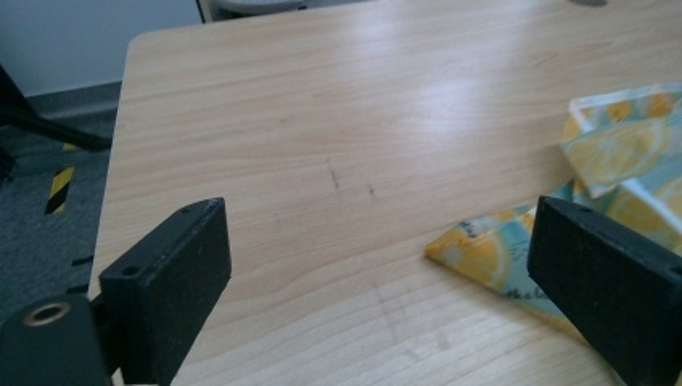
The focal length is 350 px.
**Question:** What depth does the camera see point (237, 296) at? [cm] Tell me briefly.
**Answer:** Seen from the camera, point (237, 296) lies at a depth of 18.2 cm.

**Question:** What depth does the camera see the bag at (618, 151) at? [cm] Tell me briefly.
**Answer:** Seen from the camera, the bag at (618, 151) lies at a depth of 20.7 cm.

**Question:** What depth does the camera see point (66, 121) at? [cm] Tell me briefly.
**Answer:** Seen from the camera, point (66, 121) lies at a depth of 121.8 cm.

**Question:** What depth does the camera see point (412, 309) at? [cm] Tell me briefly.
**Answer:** Seen from the camera, point (412, 309) lies at a depth of 17.7 cm.

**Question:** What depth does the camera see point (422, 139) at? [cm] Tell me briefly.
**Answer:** Seen from the camera, point (422, 139) lies at a depth of 26.4 cm.

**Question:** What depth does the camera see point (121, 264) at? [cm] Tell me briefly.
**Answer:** Seen from the camera, point (121, 264) lies at a depth of 6.3 cm.

